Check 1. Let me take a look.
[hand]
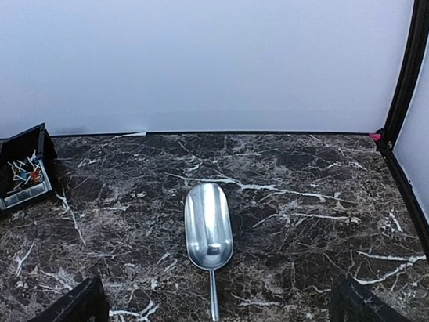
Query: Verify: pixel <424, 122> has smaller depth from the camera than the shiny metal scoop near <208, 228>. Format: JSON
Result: {"estimate": false}
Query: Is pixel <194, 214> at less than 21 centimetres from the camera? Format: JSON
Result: {"estimate": false}
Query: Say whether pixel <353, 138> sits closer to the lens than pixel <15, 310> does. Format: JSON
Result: {"estimate": false}
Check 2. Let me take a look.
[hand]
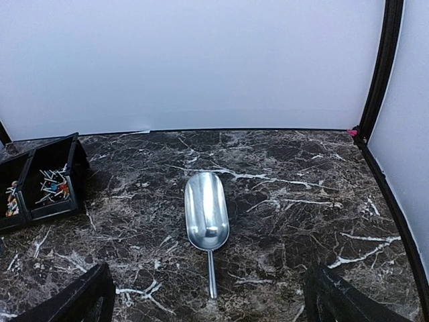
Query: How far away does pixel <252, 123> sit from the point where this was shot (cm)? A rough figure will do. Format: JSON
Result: {"estimate_cm": 54}
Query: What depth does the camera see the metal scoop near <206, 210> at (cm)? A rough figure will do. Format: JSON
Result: {"estimate_cm": 30}
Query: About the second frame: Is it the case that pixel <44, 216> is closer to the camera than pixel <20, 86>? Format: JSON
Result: {"estimate": true}
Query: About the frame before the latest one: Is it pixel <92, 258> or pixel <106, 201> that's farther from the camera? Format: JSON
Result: {"estimate": "pixel <106, 201>"}
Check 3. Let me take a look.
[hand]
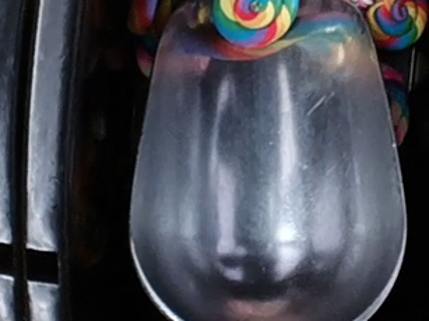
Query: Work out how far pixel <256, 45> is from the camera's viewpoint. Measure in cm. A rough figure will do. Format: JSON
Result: {"estimate_cm": 11}
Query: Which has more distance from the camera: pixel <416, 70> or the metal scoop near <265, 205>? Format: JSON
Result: {"estimate": "pixel <416, 70>"}
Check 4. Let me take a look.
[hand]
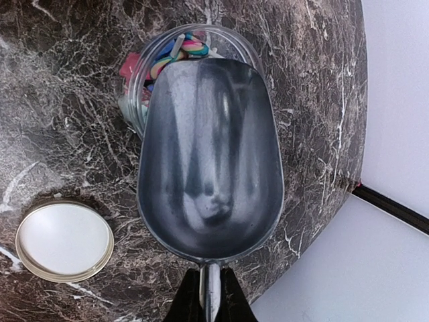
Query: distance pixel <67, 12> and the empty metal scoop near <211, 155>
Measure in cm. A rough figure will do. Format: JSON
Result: {"estimate_cm": 13}
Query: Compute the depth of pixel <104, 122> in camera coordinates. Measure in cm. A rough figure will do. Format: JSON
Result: {"estimate_cm": 15}
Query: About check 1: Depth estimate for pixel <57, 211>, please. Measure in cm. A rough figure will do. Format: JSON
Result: {"estimate_cm": 42}
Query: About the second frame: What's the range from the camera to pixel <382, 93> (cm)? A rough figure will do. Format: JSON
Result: {"estimate_cm": 42}
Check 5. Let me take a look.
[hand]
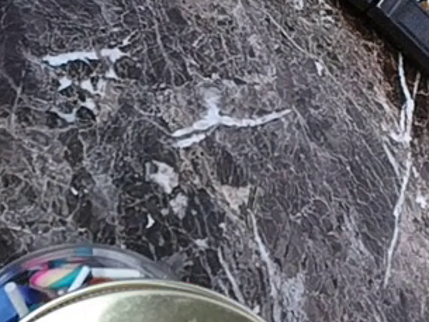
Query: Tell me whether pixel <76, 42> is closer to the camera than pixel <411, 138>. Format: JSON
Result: {"estimate": true}
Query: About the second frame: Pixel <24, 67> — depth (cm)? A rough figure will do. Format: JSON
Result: {"estimate_cm": 47}
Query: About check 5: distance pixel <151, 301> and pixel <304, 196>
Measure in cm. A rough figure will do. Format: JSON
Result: {"estimate_cm": 17}
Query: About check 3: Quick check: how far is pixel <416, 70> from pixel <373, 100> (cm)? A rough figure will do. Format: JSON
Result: {"estimate_cm": 6}
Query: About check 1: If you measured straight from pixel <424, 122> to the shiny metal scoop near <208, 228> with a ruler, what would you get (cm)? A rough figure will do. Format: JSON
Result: {"estimate_cm": 46}
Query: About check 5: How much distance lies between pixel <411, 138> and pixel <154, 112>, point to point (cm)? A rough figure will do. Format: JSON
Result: {"estimate_cm": 17}
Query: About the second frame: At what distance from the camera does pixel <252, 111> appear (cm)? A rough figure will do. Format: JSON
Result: {"estimate_cm": 52}
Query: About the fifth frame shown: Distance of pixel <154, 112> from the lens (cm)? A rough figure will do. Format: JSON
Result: {"estimate_cm": 23}
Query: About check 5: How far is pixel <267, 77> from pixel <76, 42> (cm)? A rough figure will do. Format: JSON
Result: {"estimate_cm": 10}
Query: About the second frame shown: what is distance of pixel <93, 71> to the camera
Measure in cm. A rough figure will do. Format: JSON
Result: {"estimate_cm": 48}
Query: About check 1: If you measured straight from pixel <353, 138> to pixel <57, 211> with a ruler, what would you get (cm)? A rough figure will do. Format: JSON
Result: {"estimate_cm": 59}
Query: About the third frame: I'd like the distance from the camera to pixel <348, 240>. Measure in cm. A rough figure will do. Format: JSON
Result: {"estimate_cm": 9}
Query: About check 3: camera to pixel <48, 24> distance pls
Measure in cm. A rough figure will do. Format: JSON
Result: {"estimate_cm": 8}
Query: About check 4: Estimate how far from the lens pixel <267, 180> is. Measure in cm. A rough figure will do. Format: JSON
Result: {"estimate_cm": 9}
